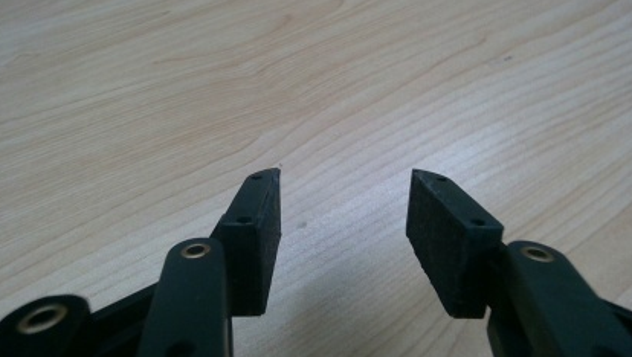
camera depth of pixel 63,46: 223 mm.
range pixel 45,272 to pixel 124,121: 85 mm.
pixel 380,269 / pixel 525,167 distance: 86 mm.
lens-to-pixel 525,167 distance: 153 mm.
